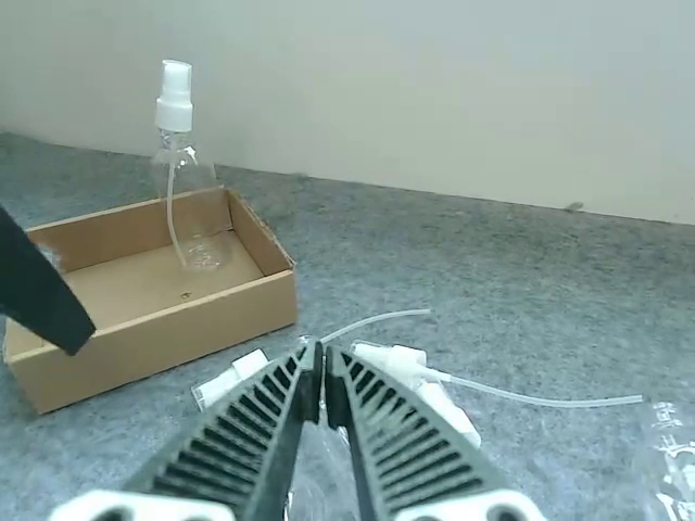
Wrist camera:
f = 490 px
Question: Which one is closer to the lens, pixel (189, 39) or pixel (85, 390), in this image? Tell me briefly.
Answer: Pixel (85, 390), I think.

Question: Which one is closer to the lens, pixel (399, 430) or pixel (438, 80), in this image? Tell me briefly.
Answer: Pixel (399, 430), I think.

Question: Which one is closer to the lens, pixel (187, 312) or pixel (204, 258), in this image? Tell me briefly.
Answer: Pixel (187, 312), I think.

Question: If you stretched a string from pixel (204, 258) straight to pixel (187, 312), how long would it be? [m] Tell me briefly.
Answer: Straight line: 0.115 metres.

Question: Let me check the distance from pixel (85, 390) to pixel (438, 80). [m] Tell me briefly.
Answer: I'd say 0.350 metres.

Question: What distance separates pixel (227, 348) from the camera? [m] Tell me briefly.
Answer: 0.302 metres.

